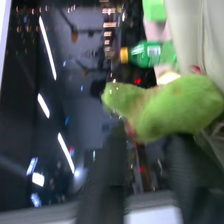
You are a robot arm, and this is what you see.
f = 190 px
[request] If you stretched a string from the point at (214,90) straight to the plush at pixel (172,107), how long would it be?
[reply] 2.0 centimeters
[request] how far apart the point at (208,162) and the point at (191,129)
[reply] 1.7 centimeters
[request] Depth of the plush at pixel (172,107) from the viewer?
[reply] 8.0 centimeters
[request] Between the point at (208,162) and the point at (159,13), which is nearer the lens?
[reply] the point at (208,162)
